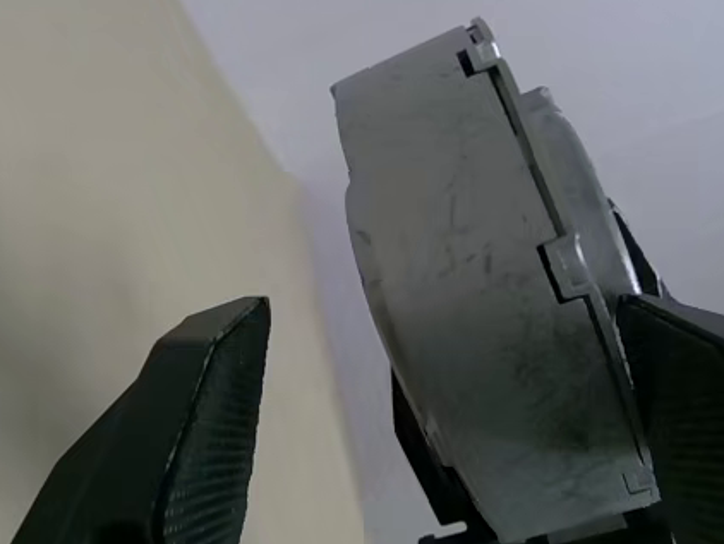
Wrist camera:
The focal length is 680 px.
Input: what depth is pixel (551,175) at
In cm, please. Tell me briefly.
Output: Depth: 9.4 cm.
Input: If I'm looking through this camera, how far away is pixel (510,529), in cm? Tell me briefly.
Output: 10.1 cm, roughly.
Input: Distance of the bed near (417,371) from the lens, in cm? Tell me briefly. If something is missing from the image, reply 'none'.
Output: none
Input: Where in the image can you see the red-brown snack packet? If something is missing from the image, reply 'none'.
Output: none
